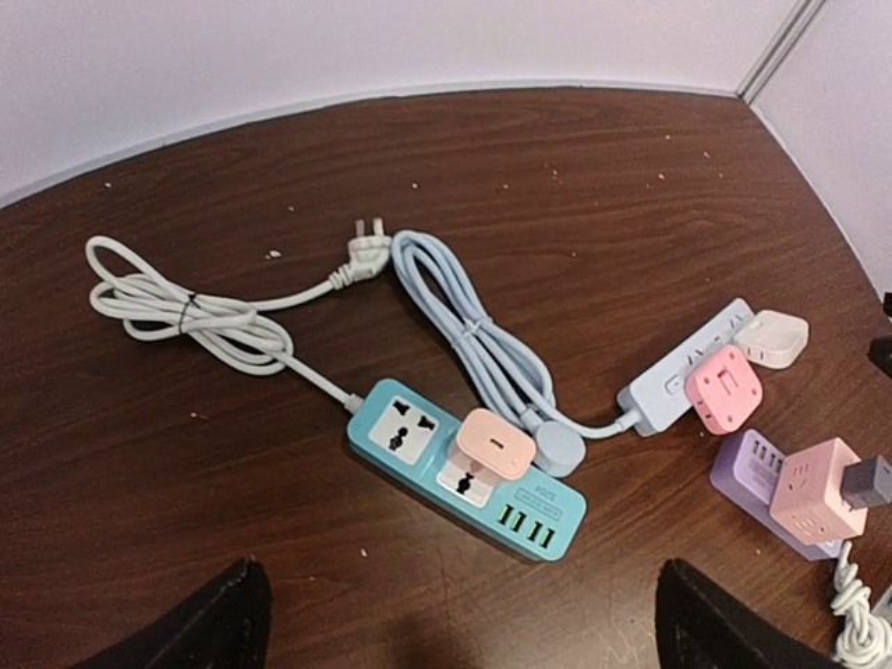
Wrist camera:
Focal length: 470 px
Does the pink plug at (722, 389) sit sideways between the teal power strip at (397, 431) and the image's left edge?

no

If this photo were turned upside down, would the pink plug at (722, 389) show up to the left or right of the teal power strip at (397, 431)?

left

